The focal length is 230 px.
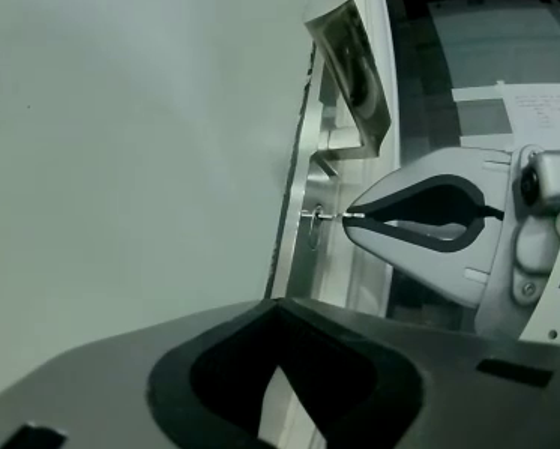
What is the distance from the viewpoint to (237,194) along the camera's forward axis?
0.132 metres

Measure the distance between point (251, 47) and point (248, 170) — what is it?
0.281 ft

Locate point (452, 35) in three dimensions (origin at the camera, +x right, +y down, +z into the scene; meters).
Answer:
(0.658, -0.674, 0.542)

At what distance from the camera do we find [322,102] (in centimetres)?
18.4

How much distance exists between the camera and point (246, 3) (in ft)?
0.364

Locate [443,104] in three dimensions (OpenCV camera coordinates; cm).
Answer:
(50.7, -35.0, 54.3)

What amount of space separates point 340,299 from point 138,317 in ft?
0.588

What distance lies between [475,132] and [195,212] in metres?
0.748

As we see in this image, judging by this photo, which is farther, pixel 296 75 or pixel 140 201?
pixel 296 75

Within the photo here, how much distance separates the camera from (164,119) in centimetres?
8.7

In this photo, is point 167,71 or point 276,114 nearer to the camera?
point 167,71

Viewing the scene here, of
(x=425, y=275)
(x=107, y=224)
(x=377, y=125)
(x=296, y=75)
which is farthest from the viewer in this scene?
(x=296, y=75)

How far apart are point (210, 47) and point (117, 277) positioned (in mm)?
124

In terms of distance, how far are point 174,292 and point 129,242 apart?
0.111ft

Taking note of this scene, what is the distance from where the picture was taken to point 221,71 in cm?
10.7

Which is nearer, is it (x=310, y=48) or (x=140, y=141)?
(x=140, y=141)

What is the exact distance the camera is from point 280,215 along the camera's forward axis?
0.170 meters

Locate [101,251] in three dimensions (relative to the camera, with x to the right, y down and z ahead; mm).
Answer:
(-68, 12, 73)

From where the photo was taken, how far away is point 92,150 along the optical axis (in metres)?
0.065

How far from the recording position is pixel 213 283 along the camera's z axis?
124mm

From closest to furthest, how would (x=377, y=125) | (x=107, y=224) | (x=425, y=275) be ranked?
(x=107, y=224), (x=425, y=275), (x=377, y=125)

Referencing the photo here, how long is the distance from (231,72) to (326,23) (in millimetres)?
64

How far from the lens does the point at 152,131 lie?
8.3cm
